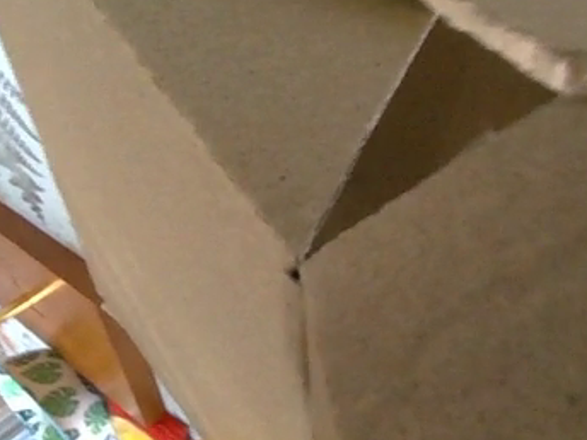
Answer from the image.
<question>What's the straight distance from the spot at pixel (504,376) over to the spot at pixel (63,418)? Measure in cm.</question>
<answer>46.3 cm</answer>
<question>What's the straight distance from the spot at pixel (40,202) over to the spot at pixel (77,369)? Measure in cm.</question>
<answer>14.4 cm</answer>
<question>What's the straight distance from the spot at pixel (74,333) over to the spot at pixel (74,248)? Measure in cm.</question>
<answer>6.7 cm</answer>
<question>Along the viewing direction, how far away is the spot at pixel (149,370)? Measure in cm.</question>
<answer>42.1 cm</answer>
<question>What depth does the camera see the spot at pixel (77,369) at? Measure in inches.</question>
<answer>18.9 in</answer>
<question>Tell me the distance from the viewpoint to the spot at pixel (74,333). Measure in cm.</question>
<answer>43.3 cm</answer>
